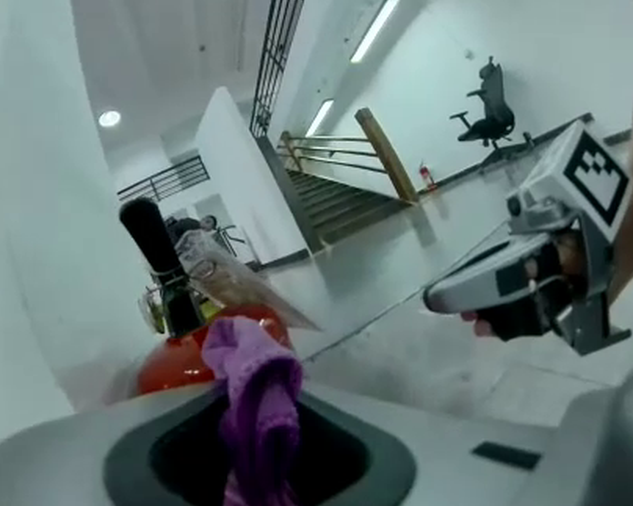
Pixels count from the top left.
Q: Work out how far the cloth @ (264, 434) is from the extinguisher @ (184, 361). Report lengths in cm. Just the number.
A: 8.2
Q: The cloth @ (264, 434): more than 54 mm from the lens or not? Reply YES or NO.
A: YES
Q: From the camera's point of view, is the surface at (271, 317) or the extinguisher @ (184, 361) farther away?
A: surface at (271, 317)
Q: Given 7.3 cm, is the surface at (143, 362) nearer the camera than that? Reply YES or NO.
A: NO
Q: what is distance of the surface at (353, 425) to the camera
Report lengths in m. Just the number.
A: 0.067
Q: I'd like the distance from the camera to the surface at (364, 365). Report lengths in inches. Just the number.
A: 12.8
